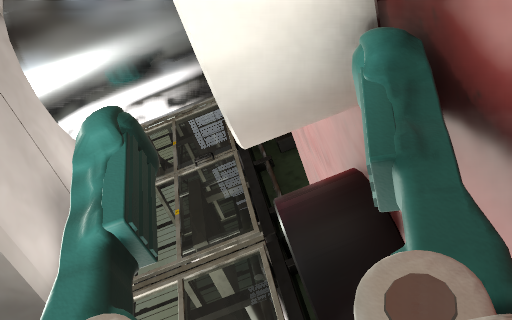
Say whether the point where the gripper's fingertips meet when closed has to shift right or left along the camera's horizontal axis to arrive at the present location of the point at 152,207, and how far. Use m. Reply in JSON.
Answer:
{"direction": "left", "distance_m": 0.022}

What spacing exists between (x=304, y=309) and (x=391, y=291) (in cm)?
219.5

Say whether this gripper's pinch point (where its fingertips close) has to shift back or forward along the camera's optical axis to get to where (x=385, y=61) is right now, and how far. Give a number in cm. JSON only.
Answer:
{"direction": "back", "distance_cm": 2.2}

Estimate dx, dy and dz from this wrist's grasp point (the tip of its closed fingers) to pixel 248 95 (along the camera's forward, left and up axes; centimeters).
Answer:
(0.6, 0.0, 0.4)

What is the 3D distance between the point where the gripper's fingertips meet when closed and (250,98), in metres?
0.008

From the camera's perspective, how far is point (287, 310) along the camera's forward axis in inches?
81.49

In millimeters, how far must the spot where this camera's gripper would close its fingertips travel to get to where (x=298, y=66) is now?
18

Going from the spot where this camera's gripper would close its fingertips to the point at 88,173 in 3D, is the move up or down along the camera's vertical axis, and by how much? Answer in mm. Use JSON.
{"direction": "down", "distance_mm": 17}

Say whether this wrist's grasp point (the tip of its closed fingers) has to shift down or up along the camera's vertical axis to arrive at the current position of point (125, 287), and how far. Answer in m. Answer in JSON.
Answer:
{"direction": "down", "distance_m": 0.040}

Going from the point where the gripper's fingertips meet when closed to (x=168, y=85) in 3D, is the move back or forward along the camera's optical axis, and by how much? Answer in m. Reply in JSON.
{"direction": "forward", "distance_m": 0.028}

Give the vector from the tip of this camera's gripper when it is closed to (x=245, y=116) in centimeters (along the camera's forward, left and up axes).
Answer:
(1.3, 0.1, -0.2)

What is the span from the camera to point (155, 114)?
6.38 inches

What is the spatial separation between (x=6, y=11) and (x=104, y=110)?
0.055m

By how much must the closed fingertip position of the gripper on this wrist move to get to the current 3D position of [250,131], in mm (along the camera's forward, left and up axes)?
(21, -1, -5)

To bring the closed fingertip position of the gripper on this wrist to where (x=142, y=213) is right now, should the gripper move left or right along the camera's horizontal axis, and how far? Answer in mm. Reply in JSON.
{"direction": "left", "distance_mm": 23}

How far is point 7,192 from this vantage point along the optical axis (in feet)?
16.126

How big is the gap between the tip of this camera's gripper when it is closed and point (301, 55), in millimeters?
20

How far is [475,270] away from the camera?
0.219ft

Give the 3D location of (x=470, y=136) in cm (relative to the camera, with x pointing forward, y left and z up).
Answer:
(10.0, -4.6, 0.5)

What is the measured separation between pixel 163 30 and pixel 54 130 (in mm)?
7104
